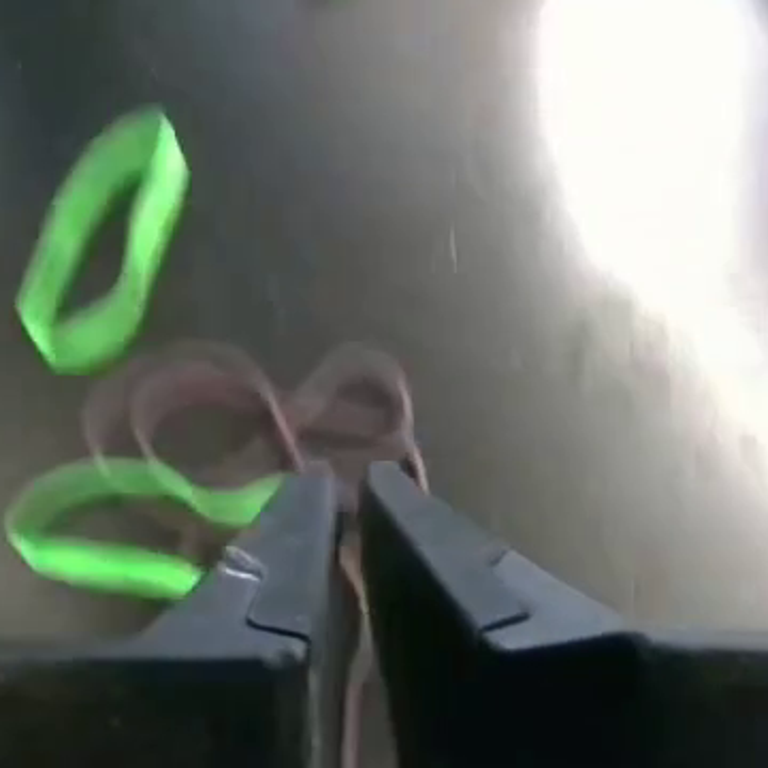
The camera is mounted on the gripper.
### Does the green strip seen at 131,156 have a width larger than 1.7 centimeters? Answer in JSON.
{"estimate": true}

